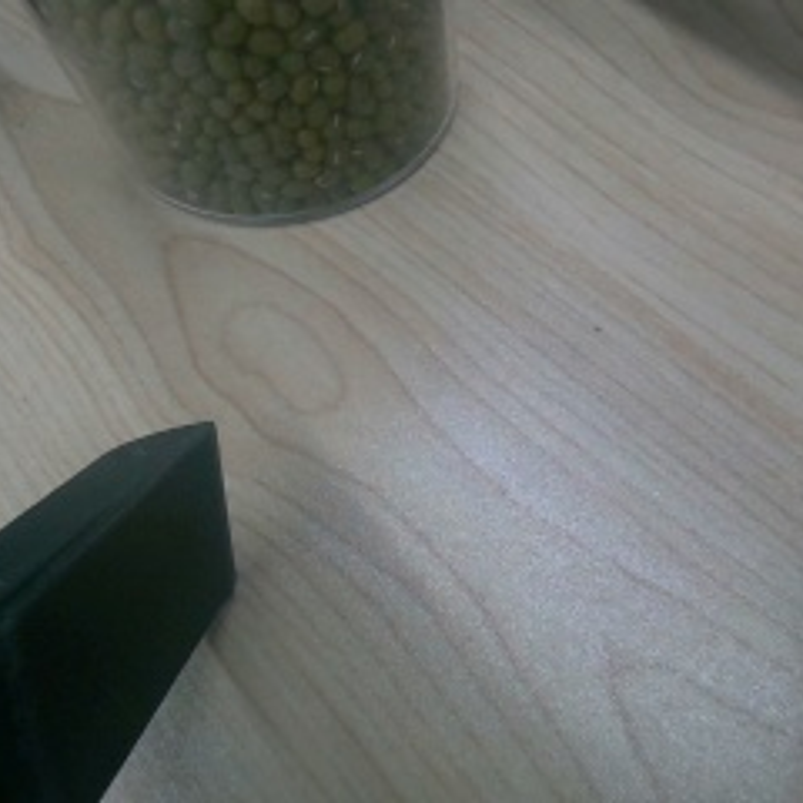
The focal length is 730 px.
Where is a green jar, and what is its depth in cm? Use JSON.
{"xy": [272, 102], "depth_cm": 10.0}
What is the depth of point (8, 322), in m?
0.112
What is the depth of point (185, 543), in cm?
7.1
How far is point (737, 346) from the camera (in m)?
0.106
